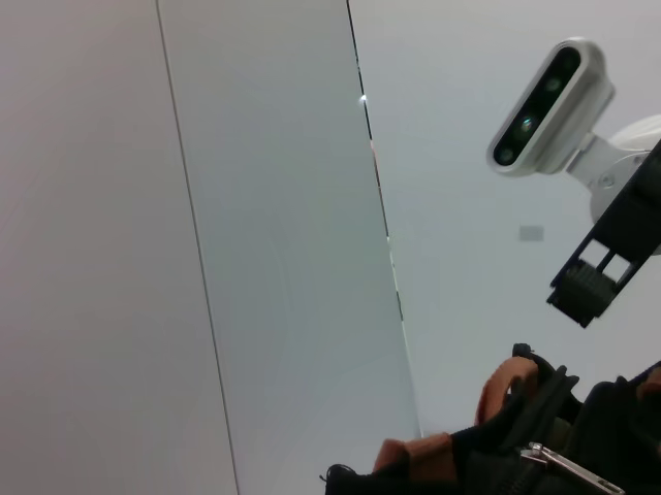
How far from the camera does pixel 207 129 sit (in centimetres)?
64.0

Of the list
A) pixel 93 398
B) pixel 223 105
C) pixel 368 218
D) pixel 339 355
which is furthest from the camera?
pixel 368 218

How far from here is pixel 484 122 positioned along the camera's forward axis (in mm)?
876

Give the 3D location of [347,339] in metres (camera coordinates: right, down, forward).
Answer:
(0.031, 0.117, 0.819)

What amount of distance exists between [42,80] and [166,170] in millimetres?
132

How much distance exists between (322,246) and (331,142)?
0.508ft

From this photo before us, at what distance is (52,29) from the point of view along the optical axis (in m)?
0.497

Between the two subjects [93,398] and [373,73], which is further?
[373,73]

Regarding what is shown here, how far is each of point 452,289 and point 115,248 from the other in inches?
21.42

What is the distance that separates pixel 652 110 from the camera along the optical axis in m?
0.778

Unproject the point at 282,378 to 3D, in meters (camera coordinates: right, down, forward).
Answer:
(-0.045, 0.141, 0.687)

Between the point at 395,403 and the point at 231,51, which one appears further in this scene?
the point at 395,403

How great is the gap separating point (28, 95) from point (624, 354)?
2.438 ft

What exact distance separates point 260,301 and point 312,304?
0.101 m

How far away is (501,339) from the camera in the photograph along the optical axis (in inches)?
35.20

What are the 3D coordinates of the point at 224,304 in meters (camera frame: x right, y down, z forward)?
(-0.098, 0.054, 0.623)

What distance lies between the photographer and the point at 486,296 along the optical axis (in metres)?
0.898

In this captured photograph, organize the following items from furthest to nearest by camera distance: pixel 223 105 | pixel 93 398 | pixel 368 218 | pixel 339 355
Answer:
1. pixel 368 218
2. pixel 339 355
3. pixel 223 105
4. pixel 93 398

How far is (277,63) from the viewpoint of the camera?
772 mm

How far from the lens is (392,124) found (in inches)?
37.09

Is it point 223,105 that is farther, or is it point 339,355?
point 339,355

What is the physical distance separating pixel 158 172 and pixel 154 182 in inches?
0.43

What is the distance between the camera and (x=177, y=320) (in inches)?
22.24
